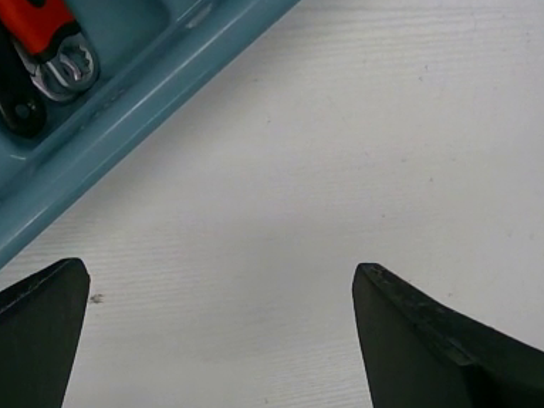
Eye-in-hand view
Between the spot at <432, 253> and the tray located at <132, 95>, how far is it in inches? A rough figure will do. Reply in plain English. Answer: Close to 10 in.
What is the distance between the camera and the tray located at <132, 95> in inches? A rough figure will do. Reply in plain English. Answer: Somewhere near 9 in.
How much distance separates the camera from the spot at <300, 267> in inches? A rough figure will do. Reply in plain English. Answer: The spot at <300, 267> sits about 15 in away.
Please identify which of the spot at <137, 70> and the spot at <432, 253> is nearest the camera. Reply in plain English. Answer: The spot at <137, 70> is in front.
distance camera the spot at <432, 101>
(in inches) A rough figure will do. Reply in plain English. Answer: It's 14 in away.
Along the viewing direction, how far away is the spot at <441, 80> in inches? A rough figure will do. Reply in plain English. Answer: About 14 in.
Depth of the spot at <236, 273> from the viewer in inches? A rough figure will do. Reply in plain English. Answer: Estimated at 14 in.
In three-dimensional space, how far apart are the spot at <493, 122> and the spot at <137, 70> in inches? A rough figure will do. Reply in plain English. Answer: Close to 10 in.
